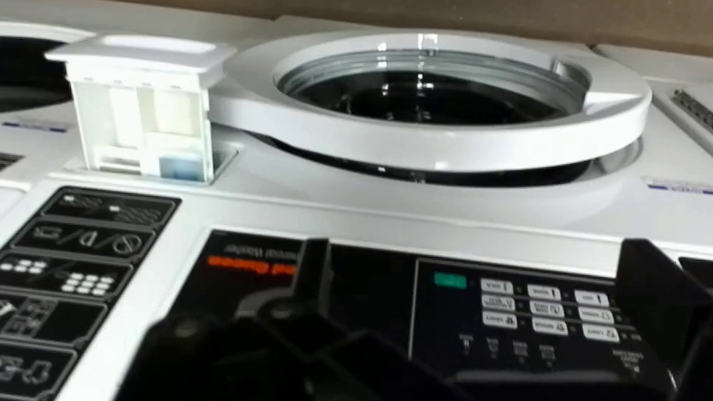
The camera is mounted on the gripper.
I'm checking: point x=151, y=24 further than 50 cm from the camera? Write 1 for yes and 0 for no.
1
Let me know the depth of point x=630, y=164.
about 59.5 cm
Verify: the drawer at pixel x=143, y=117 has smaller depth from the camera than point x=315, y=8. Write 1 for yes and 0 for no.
1
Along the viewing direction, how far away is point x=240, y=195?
about 48.9 cm
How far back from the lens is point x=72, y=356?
about 33.0 cm
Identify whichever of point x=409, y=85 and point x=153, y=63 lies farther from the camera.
point x=409, y=85
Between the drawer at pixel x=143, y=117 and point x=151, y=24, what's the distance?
about 66.2 cm
